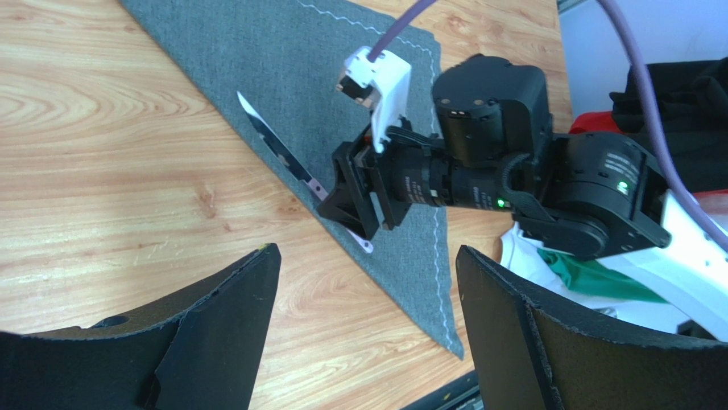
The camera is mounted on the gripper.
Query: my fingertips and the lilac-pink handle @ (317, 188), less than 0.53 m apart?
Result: Yes
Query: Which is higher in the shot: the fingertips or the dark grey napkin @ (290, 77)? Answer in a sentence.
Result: In the shot, the dark grey napkin @ (290, 77) appears higher than the fingertips.
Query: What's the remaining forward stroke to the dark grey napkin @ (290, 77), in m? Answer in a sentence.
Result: Measured along the approach axis, the fingertips are short of the dark grey napkin @ (290, 77) by 0.306 m.
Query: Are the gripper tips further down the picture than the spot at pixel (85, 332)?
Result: No.
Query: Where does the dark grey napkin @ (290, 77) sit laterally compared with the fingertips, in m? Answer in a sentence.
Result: Relative to the jaws, the side-to-side position of the dark grey napkin @ (290, 77) is 0.092 m left.
